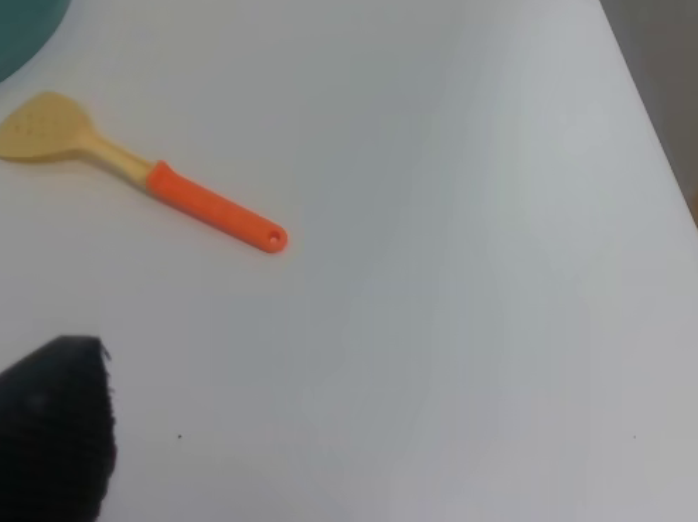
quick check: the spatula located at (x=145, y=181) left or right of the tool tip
Left
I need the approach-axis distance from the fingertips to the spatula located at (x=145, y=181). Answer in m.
Roughly 0.318 m
